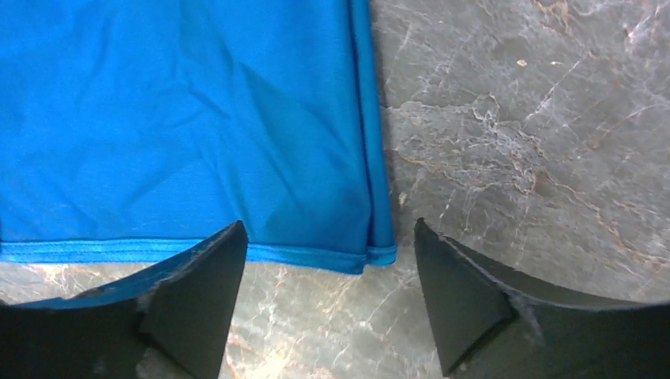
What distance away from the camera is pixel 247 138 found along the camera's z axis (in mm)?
169

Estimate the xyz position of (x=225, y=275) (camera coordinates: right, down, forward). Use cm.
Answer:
(-3.8, 3.0, 12.0)

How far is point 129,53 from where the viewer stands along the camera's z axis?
0.573ft

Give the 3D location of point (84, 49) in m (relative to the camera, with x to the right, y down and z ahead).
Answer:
(-0.132, -0.075, 0.180)

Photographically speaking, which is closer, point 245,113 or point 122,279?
point 122,279

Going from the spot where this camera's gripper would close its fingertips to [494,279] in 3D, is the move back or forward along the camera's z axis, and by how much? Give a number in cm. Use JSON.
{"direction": "back", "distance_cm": 6.5}

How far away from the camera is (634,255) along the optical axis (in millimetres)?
142

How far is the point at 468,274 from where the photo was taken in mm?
91

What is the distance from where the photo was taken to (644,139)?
5.28 inches

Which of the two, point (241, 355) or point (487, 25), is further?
point (241, 355)

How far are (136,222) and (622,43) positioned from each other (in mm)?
243

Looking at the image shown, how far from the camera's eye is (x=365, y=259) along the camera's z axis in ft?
0.510

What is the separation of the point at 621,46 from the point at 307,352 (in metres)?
0.198

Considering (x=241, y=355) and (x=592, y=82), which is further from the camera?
(x=241, y=355)

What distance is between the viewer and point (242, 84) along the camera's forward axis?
0.164m

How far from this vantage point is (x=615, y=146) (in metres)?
0.137

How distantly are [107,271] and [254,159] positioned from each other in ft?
0.404

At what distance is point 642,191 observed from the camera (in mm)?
137

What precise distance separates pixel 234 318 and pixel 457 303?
13.6 cm

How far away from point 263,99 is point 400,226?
0.292ft

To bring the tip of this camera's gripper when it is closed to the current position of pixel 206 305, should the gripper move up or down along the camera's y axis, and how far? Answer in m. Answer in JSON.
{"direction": "down", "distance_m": 0.018}

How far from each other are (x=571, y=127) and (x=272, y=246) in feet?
0.468

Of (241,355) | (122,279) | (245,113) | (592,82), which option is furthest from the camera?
(241,355)

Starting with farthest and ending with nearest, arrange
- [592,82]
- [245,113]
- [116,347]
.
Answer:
[245,113], [592,82], [116,347]

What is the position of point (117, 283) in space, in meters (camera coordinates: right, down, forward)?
(-0.053, 0.023, 0.084)

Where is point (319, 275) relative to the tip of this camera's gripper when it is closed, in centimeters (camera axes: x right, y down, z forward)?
(-0.5, 2.7, 2.6)

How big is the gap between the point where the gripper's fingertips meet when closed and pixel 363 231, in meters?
0.016
